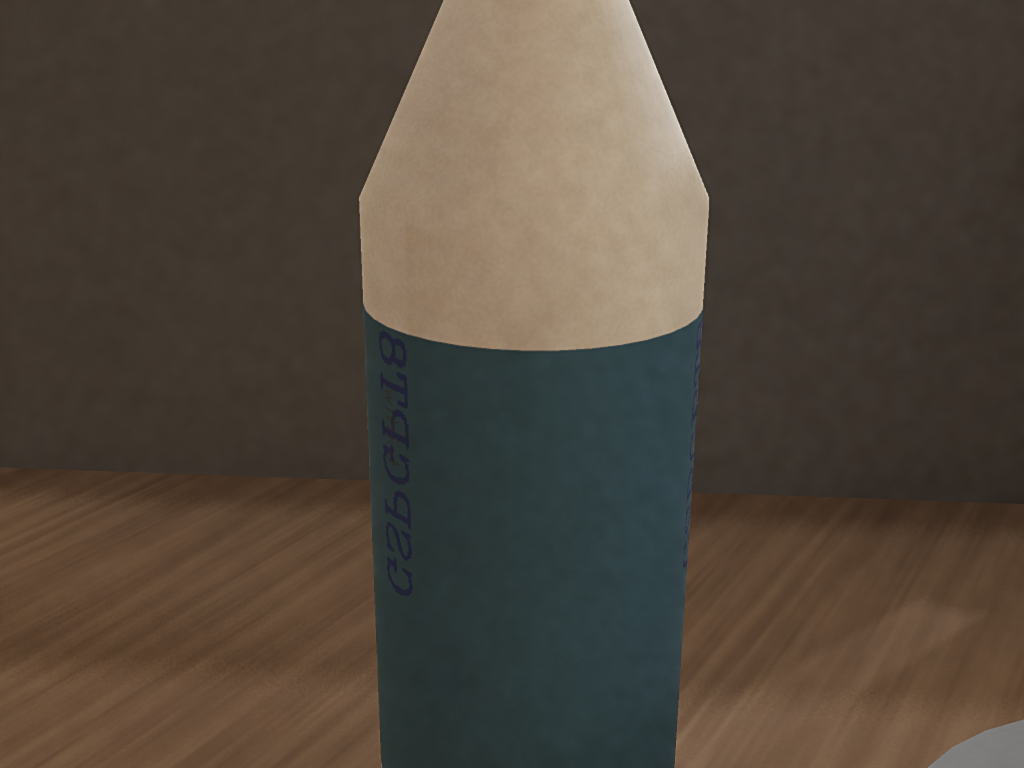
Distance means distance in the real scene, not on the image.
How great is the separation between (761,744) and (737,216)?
16.6 centimetres

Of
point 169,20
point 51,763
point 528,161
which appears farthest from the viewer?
point 169,20

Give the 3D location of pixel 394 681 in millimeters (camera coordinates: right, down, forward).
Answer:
(-22, 56, 221)

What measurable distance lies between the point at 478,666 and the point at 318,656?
0.11m

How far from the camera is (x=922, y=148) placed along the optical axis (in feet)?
1.17

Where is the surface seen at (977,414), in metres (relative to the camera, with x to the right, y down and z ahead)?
(0.151, 0.010, 0.382)

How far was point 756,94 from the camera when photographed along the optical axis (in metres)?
0.35

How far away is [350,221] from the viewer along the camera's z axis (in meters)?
0.38

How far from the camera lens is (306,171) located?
37.2 cm

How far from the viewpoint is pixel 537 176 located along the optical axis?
178 mm

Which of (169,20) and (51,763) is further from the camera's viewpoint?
(169,20)

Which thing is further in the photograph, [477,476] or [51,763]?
[51,763]

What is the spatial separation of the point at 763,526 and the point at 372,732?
0.15 m

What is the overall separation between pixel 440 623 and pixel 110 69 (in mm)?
240

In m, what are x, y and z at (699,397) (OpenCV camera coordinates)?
(0.062, 0.004, 0.387)

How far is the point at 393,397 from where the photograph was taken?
7.83 inches

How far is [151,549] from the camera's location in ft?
1.18

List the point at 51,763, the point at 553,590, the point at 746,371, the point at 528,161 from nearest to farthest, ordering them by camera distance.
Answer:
the point at 528,161 < the point at 553,590 < the point at 51,763 < the point at 746,371

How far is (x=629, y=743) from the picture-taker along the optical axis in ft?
0.71

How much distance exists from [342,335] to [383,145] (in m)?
0.20

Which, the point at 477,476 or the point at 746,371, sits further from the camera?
the point at 746,371

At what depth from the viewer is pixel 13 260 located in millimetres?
389

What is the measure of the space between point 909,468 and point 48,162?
0.30 meters
